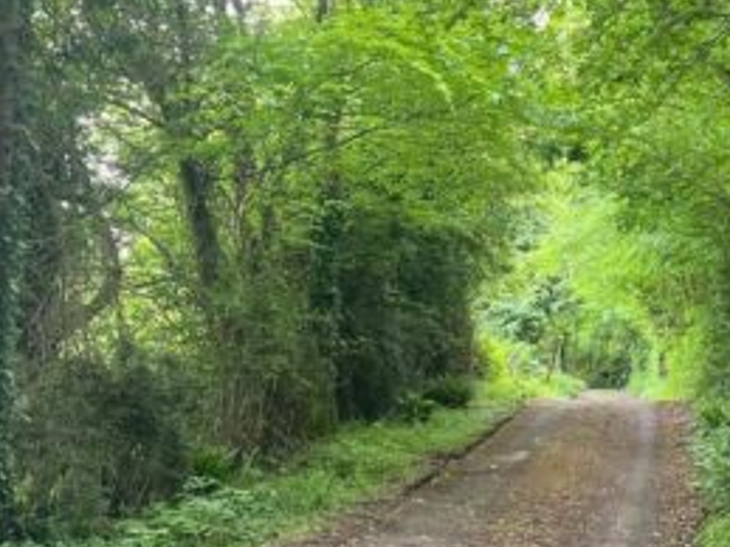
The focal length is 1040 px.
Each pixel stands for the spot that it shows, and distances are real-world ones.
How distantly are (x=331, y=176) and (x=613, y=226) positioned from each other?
6.76 m

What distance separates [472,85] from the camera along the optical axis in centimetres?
1230

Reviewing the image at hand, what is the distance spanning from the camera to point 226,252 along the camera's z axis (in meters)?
14.2

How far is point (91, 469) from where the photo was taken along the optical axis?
1046 centimetres

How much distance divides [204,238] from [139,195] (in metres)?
0.98

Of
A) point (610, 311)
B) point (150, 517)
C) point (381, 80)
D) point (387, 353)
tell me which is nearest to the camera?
point (150, 517)

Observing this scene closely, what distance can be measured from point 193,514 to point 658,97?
621 cm

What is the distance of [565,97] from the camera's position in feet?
40.0

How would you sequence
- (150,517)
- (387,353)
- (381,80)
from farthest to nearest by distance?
(387,353), (381,80), (150,517)

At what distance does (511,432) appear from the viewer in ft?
61.4

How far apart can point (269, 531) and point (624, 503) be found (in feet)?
14.3

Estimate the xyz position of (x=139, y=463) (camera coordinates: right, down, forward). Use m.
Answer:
(-2.32, 2.00, 11.04)

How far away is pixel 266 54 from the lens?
38.5 feet

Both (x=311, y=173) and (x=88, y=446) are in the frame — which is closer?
(x=88, y=446)

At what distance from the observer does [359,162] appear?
1440cm

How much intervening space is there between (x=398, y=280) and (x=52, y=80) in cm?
959

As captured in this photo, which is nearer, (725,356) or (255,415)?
(255,415)

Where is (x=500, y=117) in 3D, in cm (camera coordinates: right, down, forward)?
(173, -196, 1321)

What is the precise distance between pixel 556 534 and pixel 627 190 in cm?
545

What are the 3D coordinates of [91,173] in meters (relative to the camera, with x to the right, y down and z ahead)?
(-3.01, -1.09, 12.18)

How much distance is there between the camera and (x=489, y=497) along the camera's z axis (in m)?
12.2

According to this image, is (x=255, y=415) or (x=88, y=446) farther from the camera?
(x=255, y=415)

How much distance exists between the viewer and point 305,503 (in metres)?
11.3
